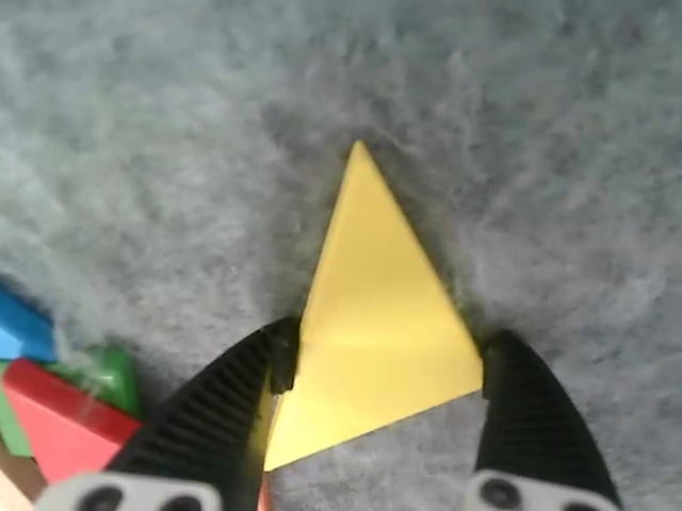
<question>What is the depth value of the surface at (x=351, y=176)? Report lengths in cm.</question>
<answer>9.0</answer>
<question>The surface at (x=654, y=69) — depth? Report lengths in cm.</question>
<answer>7.8</answer>
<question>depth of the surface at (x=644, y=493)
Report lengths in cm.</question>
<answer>14.1</answer>
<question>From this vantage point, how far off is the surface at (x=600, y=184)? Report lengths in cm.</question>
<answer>8.9</answer>
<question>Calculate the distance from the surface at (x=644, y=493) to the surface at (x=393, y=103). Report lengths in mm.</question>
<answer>138</answer>
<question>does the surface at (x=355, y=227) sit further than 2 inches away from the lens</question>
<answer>Yes</answer>
